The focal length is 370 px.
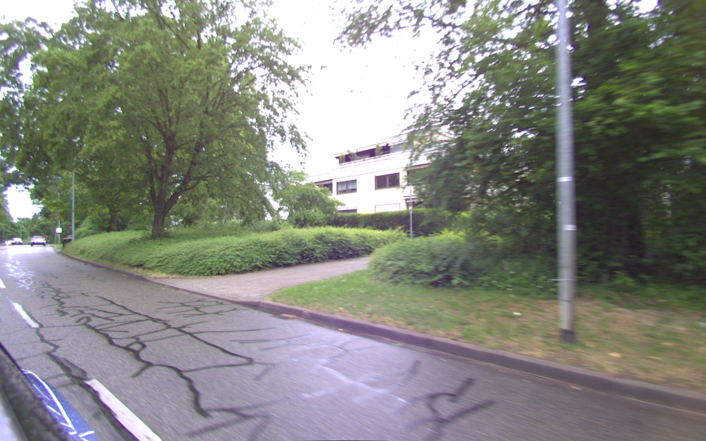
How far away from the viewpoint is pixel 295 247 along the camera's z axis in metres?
14.7

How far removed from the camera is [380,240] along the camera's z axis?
1861 centimetres

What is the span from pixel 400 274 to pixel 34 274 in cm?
1419

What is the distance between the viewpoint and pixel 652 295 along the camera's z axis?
19.0 feet

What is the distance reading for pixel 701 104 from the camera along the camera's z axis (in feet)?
14.8

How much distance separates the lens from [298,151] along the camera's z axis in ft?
63.8

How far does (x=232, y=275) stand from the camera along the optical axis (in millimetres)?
12543

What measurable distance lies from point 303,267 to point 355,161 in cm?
2438

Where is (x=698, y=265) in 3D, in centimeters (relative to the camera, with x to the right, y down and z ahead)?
(525, 67, 549)

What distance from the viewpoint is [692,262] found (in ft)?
19.5

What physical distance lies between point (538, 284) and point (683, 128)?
3123 mm

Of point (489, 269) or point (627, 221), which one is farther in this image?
point (489, 269)

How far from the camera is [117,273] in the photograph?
1439 cm

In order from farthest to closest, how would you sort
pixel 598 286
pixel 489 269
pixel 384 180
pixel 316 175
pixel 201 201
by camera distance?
pixel 316 175 > pixel 384 180 > pixel 201 201 > pixel 489 269 > pixel 598 286

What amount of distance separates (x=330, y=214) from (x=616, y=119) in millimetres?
19604

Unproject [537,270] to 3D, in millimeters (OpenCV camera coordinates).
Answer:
(3564, 932, 6875)

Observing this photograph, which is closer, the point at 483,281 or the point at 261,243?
the point at 483,281

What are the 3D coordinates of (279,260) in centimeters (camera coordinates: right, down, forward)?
(-260, 150, 1397)

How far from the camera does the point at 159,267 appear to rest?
1297cm

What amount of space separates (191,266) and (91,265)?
30.2 feet

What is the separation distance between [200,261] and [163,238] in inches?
272

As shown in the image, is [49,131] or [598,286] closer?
[598,286]

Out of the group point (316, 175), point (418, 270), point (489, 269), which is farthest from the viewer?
point (316, 175)
